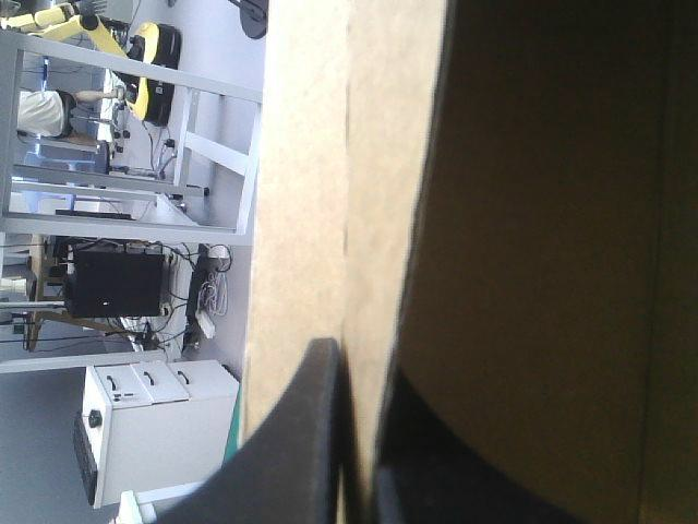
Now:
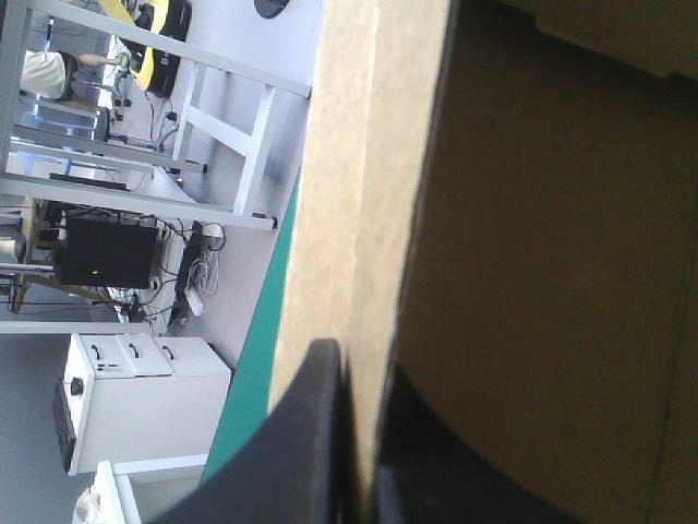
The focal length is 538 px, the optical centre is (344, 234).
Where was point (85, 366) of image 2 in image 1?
[102, 397]
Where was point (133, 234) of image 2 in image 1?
[140, 262]
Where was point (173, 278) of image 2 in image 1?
[183, 303]
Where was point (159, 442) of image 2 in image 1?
[181, 468]
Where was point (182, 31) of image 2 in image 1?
[174, 59]
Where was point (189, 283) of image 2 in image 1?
[199, 306]
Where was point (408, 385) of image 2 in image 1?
on the gripper
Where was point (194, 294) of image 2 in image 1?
[205, 317]
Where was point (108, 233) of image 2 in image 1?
[116, 263]
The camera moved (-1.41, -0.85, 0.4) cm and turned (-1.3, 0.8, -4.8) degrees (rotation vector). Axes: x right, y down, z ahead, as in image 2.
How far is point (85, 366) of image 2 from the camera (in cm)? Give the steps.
In image 1: (102, 397)
Lens distortion: small
Corrected for the turn = (102, 397) rotated by (1.3, -0.8, 4.8) degrees = (82, 364)
Shift in x = 82 - 85 = -3 px, too small to triangulate
Estimated depth: about 220.0 cm
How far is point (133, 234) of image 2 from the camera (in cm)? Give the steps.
In image 1: (140, 262)
Lens distortion: small
Corrected for the turn = (140, 262) rotated by (1.3, -0.8, 4.8) degrees = (130, 232)
Shift in x = 130 - 133 = -3 px, too small to triangulate
Estimated depth: about 303.1 cm
